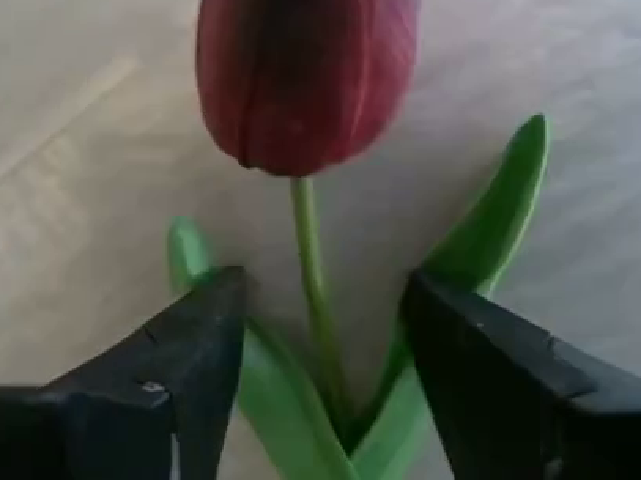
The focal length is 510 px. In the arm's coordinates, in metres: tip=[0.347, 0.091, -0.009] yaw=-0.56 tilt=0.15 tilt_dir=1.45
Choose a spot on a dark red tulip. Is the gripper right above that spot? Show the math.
Dark red tulip: pixel (311, 40)
Spot straight below the gripper: (315, 290)
Offset right in the picture ≈ -0.002 m
Offset up in the picture ≈ 0.050 m
Picture right, in the arm's axes = (cos(yaw), sin(yaw)) = (cos(-0.56), sin(-0.56)) = (0.847, -0.531)
Picture up, in the arm's axes = (-sin(yaw), cos(yaw)) = (0.531, 0.847)
Move = offset right × picture right + offset up × picture up = -0.002 × (0.847, -0.531) + 0.050 × (0.531, 0.847) = (0.025, 0.043) m
Goal = tip + move = (0.347, 0.091) + (0.025, 0.043) = (0.372, 0.134) m
Distance to move = √(0.025² + 0.043²) = 0.050 m
Lined up (within 0.02 m)? 0.050 ≥ 0.02, so no
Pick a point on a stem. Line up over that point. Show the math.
Stem: pixel (306, 251)
Spot straight below the gripper: (315, 290)
Offset right in the picture ≈ -0.002 m
Offset up in the picture ≈ 0.009 m
Picture right, in the arm's axes = (cos(yaw), sin(yaw)) = (cos(-0.56), sin(-0.56)) = (0.847, -0.531)
Picture up, in the arm's axes = (-sin(yaw), cos(yaw)) = (0.531, 0.847)
Move = offset right × picture right + offset up × picture up = -0.002 × (0.847, -0.531) + 0.009 × (0.531, 0.847) = (0.003, 0.009) m
Goal = tip + move = (0.347, 0.091) + (0.003, 0.009) = (0.350, 0.100) m
Distance to move = √(0.003² + 0.009²) = 0.009 m
Lined up before moving (within 0.02 m)? 0.009 < 0.02, so yes
